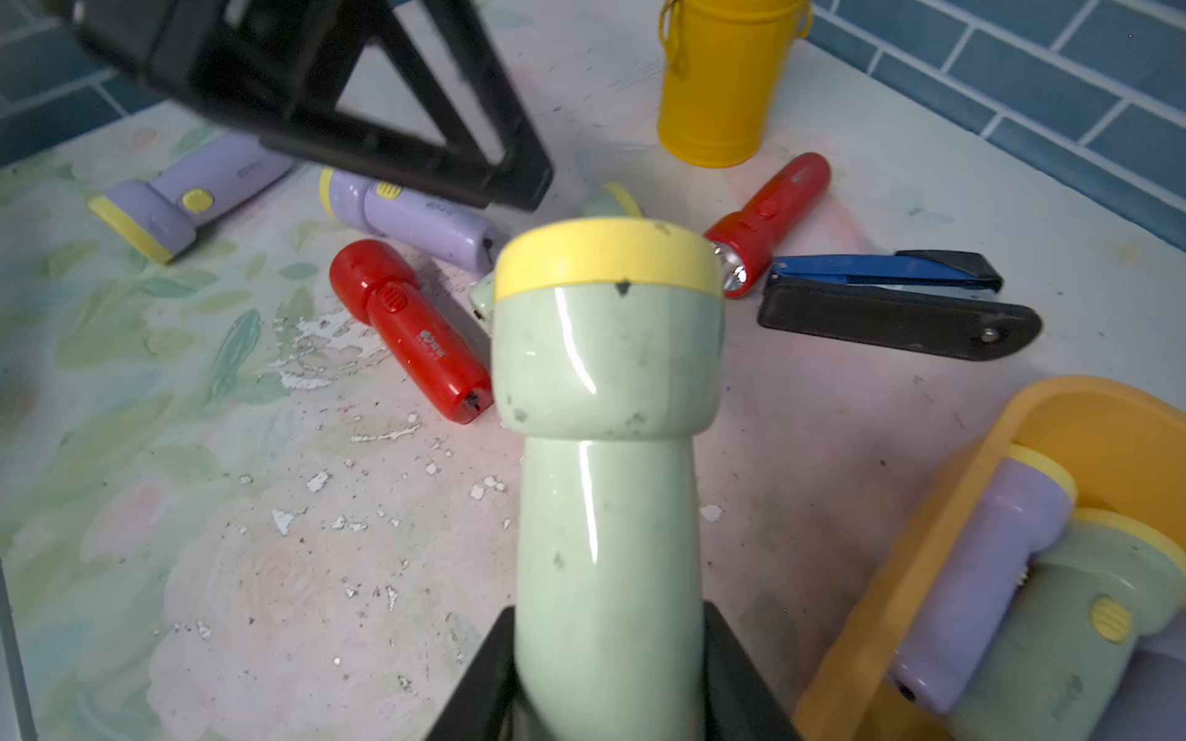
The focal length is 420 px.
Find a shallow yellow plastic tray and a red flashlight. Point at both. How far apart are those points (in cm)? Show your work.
Shallow yellow plastic tray: pixel (1085, 420), depth: about 19.6 cm
Red flashlight: pixel (372, 279), depth: about 24.7 cm
Gap across the image: about 37.0 cm
Depth gap = 24.7 - 19.6 = 5.1 cm
Distance = sqrt(gap across the image^2 + depth gap^2) = sqrt(37.0^2 + 5.1^2) = 37.3 cm
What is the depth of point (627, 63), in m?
0.419
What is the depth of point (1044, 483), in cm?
19.5
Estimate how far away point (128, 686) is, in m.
0.200
